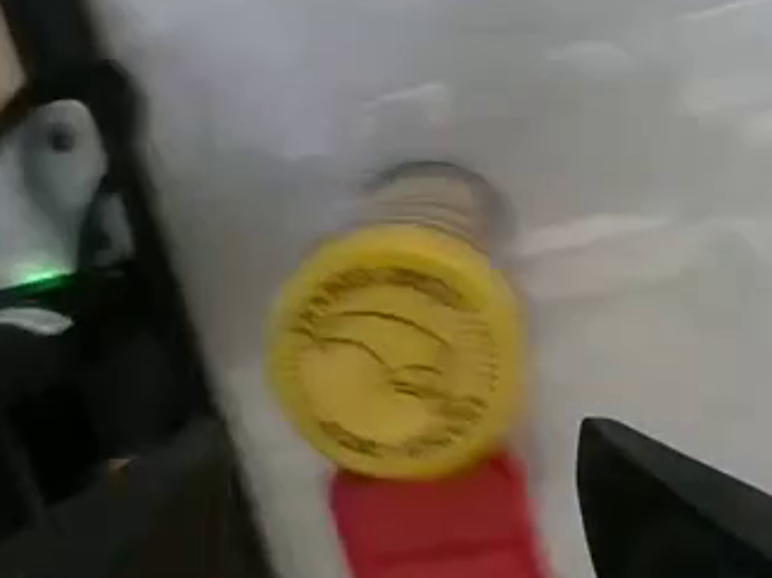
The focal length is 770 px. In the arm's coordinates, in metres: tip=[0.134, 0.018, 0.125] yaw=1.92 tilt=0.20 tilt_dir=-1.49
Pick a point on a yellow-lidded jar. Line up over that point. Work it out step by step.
Yellow-lidded jar: pixel (397, 327)
Going straight down, the gripper lands at: (439, 346)
Offset right in the picture ≈ -0.008 m
Offset up in the picture ≈ 0.004 m
Picture right, in the arm's axes = (cos(yaw), sin(yaw)) = (cos(1.92), sin(1.92)) = (-0.342, 0.940)
Picture up, in the arm's axes = (-sin(yaw), cos(yaw)) = (-0.940, -0.342)
Move = offset right · picture right + offset up · picture up = -0.008 · (-0.342, 0.940) + 0.004 · (-0.940, -0.342) = (-0.001, -0.009) m
Target = tip + move = (0.134, 0.018) + (-0.001, -0.009) = (0.133, 0.009) m
Distance to move = √((-0.001)² + (-0.009)²) = 0.009 m
Already lined up (within 0.02 m)? 0.009 < 0.02, so yes
